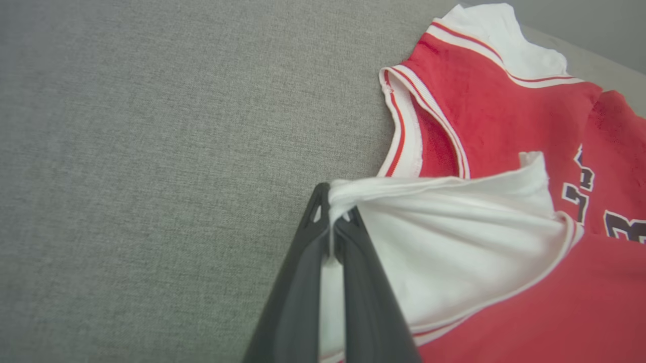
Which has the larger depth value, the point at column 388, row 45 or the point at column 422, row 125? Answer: point at column 388, row 45
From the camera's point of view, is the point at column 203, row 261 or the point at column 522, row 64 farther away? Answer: point at column 522, row 64
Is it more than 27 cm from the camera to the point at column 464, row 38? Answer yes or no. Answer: No.
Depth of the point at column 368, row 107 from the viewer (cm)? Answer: 17.6
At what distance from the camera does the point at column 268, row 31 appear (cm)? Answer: 18.7
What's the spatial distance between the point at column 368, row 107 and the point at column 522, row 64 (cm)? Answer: 18.2
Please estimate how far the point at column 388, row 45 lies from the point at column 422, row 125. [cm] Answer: 8.3
